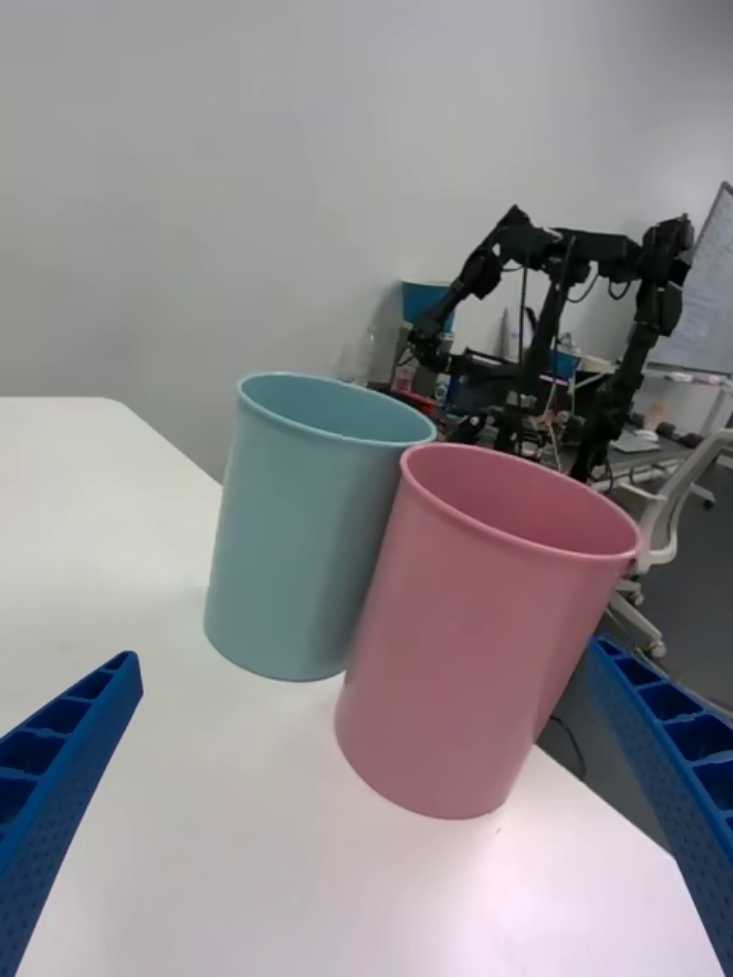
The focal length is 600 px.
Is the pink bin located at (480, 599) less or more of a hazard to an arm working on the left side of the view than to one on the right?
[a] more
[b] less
b
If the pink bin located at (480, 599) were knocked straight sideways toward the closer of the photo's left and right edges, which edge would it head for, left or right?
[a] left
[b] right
b
